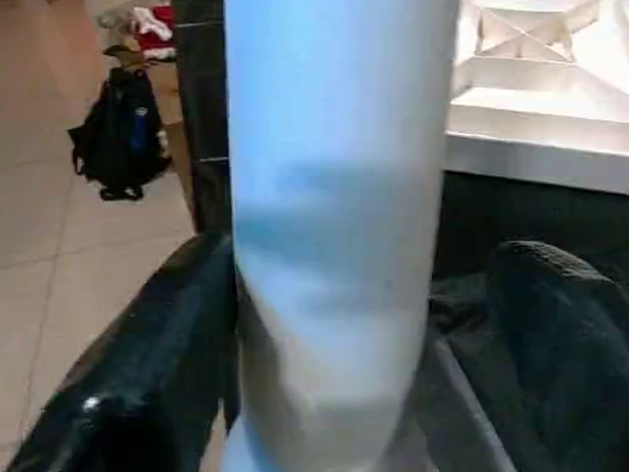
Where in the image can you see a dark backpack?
[121, 138]

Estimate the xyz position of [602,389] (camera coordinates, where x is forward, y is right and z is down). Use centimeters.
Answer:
(6.6, 4.0, 2.2)

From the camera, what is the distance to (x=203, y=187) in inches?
15.64

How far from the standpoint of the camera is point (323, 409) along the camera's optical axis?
0.281ft

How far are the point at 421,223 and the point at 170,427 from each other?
0.047 meters

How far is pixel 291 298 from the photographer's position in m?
0.080

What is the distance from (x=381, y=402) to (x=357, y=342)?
0.014m

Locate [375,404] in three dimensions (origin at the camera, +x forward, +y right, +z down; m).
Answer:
(0.086, 0.011, 0.030)

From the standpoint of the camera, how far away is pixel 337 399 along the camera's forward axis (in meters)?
0.085

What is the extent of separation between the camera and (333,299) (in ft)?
0.257

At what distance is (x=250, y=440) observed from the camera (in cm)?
9.7

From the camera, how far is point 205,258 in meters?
0.086

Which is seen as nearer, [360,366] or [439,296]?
[360,366]

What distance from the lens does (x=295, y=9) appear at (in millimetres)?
68

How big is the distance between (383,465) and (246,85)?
0.072 m

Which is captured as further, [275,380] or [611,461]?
[275,380]

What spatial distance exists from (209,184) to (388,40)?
34.4 cm

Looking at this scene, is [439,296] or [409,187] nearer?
[409,187]
